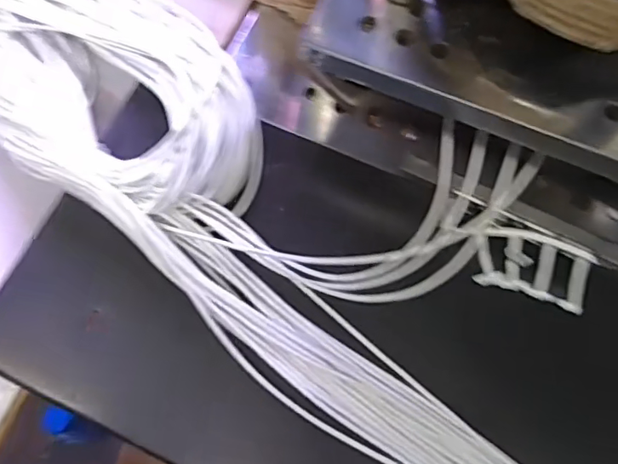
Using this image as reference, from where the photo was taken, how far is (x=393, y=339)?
0.554m

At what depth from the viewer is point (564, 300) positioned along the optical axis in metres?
0.413

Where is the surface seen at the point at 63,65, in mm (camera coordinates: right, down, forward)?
(-222, -151, 482)

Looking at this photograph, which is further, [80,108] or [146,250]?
[80,108]

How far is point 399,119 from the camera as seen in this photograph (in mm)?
465

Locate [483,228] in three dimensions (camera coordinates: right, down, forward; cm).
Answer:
(13.0, -0.4, 40.8)

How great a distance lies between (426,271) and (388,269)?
0.029 meters

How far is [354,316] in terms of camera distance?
566mm

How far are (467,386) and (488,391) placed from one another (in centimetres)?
1.9

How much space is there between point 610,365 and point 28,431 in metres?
0.982

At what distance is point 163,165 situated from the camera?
390 mm

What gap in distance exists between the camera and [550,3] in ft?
0.923

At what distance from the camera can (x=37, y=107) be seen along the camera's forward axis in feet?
1.478

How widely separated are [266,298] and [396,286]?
0.099 meters

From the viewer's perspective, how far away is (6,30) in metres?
0.477

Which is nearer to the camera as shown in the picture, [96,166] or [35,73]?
[96,166]

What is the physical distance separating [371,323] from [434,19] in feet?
1.040

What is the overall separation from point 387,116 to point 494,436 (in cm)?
29.3

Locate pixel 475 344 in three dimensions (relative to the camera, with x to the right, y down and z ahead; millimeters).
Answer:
(156, 103, 521)

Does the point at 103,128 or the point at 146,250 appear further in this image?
the point at 103,128

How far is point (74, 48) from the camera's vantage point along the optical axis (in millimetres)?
503
